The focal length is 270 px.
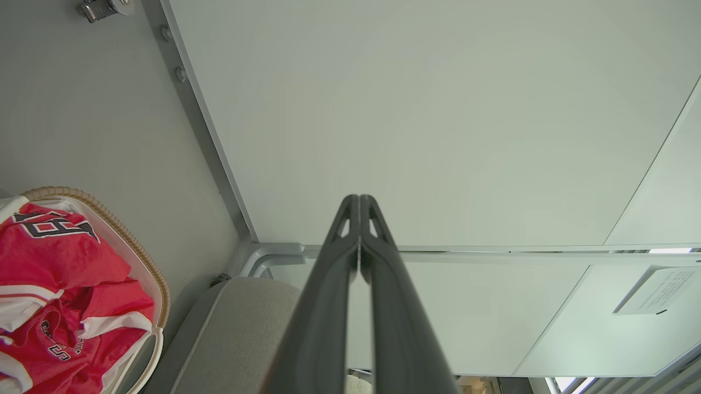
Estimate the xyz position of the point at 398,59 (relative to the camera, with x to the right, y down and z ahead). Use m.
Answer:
(0.103, -0.333, 0.591)

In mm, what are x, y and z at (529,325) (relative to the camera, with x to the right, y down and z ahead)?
(693, 466, 1025)

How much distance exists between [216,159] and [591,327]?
1.52 metres

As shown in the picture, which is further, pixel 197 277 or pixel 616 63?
pixel 197 277

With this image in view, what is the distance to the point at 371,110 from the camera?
2.177 ft

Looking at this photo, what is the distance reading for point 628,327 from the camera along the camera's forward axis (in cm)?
100.0

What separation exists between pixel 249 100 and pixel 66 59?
341 millimetres

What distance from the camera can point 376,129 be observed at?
691 mm

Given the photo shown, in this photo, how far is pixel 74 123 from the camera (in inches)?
17.65

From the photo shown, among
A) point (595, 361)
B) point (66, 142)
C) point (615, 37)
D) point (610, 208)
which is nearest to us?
point (66, 142)

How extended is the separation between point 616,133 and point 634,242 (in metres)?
0.41

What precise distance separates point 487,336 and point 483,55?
3.430 feet

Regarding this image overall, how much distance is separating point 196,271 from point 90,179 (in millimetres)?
376

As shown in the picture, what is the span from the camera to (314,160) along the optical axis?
2.473 feet

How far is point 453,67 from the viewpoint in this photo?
1.907 feet

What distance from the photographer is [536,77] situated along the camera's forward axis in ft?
1.83

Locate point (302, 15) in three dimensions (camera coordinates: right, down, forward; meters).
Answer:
(-0.107, -0.410, 0.556)

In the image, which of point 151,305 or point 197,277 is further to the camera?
point 197,277

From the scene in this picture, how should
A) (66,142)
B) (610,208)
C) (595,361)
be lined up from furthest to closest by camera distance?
(595,361) > (610,208) > (66,142)

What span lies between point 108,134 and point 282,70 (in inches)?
15.24

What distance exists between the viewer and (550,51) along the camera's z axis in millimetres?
527

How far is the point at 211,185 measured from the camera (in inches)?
33.21
